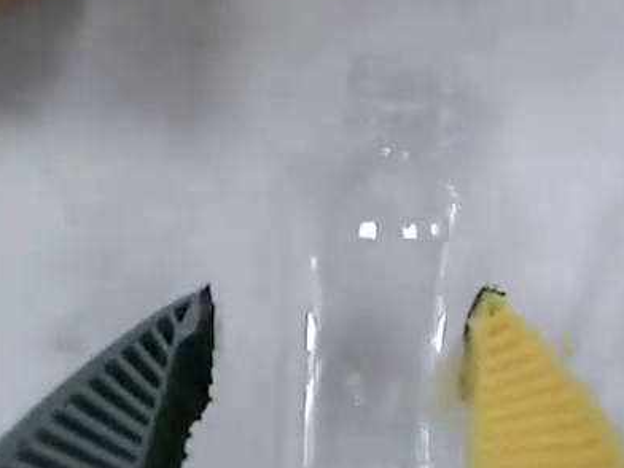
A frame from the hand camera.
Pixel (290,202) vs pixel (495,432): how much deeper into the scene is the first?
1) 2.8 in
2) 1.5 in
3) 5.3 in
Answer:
1) 2.8 in
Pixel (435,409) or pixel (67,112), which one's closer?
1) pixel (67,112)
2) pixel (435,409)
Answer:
1) pixel (67,112)
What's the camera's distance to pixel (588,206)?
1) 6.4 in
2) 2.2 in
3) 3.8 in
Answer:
1) 6.4 in
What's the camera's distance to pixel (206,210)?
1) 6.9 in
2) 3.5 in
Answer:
1) 6.9 in
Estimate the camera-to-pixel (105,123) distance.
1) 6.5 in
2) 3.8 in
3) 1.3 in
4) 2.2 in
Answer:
1) 6.5 in
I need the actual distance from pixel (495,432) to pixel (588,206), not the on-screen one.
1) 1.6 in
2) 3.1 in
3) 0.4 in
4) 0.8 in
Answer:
2) 3.1 in
